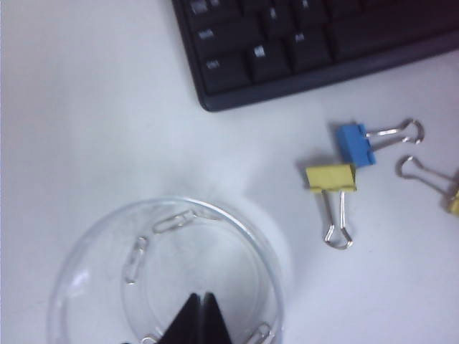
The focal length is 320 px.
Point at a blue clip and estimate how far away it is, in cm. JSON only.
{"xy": [353, 136], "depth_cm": 19.1}
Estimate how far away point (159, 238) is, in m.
0.204
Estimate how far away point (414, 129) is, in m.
0.195
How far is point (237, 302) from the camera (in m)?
0.193
